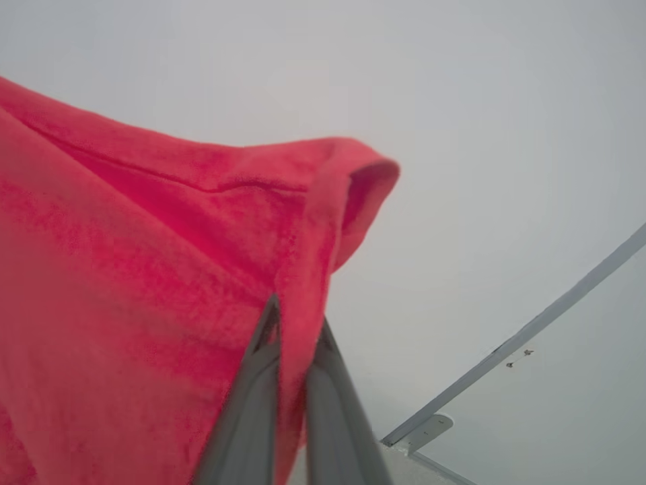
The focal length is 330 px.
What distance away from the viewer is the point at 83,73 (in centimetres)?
37.9

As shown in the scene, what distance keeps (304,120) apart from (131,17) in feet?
0.748

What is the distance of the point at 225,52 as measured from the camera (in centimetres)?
35.4

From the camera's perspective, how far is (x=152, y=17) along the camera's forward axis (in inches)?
13.52

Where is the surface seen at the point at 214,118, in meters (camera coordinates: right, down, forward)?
(-0.131, -0.150, 0.390)

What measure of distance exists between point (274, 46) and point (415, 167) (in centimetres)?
20.4

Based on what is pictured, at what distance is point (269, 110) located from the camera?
379 mm

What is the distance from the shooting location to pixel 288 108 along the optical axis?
376 millimetres

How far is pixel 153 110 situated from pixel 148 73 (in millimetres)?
43

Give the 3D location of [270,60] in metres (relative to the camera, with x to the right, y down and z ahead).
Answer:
(-0.057, -0.198, 0.355)

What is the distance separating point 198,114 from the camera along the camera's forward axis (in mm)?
389

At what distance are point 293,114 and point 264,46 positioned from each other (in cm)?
7.6

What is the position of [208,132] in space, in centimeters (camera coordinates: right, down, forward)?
(-14.1, -13.7, 39.9)

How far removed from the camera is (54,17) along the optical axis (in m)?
0.349

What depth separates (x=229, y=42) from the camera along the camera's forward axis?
350 mm

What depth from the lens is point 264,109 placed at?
1.243 feet
